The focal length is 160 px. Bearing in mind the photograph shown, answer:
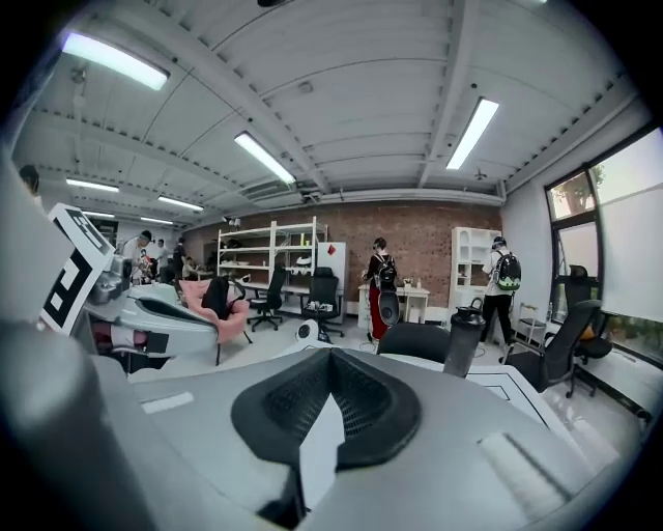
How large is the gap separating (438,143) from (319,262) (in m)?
2.595

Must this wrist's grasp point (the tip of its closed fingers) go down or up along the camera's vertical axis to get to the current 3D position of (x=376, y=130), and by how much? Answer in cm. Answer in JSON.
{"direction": "up", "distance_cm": 188.4}

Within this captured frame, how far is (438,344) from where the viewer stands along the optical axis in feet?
2.229

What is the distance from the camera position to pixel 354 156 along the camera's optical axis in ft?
7.273

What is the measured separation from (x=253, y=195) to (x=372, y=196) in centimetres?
265.0

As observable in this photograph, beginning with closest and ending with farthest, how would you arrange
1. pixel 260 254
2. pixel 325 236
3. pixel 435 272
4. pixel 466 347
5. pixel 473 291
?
pixel 466 347 < pixel 473 291 < pixel 435 272 < pixel 325 236 < pixel 260 254

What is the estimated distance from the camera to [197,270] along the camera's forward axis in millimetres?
4080

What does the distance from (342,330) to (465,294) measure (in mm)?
2176

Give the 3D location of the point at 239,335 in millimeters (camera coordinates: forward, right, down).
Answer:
(2113, -1406, 1021)

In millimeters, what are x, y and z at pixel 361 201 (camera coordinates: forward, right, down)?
(3231, 657, -1478)

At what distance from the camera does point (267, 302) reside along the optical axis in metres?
2.475

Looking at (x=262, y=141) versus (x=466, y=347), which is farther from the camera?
(x=262, y=141)

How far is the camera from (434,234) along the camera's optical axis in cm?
276.4

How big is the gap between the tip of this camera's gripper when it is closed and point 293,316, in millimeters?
3259

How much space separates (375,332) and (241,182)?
3925mm

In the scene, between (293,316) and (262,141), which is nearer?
(262,141)

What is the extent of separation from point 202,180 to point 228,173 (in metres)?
0.717

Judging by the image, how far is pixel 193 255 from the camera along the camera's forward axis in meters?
4.818

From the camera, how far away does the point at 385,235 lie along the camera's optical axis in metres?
3.083

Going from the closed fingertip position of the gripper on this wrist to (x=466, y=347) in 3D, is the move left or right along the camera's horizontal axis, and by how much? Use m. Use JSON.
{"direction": "right", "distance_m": 0.353}

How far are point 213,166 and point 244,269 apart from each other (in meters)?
2.556

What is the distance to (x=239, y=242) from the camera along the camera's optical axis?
400.4cm

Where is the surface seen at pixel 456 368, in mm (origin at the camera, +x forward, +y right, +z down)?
(309, 335, 266)

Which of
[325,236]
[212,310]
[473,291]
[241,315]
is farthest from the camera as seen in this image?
[325,236]

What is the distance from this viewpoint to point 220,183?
2.562 m

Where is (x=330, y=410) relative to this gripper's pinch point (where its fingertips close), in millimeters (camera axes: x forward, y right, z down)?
(170, 7, 258)

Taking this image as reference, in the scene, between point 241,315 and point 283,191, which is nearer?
point 241,315
